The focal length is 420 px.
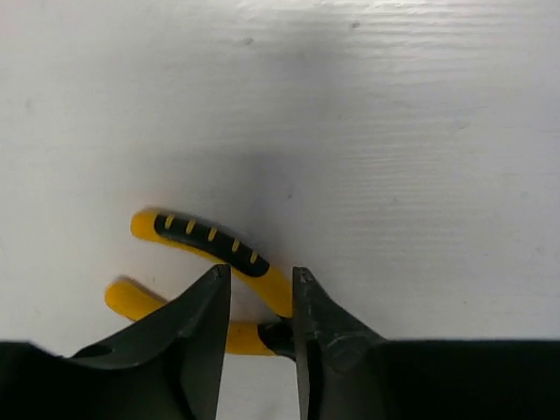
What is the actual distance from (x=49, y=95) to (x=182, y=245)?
0.079 meters

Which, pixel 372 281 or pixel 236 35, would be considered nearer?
pixel 236 35

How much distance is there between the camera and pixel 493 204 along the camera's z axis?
171 mm

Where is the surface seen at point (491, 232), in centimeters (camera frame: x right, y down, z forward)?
(8.8, 0.9, 17.5)

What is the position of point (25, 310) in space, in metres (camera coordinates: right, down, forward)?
(-0.129, 0.051, 0.206)

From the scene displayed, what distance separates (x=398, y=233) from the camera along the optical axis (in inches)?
7.00

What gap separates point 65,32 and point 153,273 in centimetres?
10.4

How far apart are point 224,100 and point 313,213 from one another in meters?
0.057

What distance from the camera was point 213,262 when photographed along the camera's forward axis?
0.189 m

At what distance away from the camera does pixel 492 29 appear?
14.7 cm

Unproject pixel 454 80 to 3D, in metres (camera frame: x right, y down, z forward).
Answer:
(0.063, -0.047, 0.154)

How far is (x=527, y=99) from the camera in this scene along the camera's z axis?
155mm

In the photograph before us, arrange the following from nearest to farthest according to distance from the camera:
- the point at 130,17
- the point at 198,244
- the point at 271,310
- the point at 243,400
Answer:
the point at 130,17
the point at 198,244
the point at 271,310
the point at 243,400

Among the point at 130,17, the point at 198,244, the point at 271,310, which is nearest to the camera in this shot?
the point at 130,17

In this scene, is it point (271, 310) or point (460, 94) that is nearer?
point (460, 94)

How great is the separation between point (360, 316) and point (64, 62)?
0.164m

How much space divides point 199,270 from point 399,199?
0.093 m

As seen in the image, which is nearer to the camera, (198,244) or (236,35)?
(236,35)

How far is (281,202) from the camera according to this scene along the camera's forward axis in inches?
6.92

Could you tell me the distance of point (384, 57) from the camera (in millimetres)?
152

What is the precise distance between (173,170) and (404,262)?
0.348ft

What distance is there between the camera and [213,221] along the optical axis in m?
0.181

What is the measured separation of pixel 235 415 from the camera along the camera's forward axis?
0.225 m
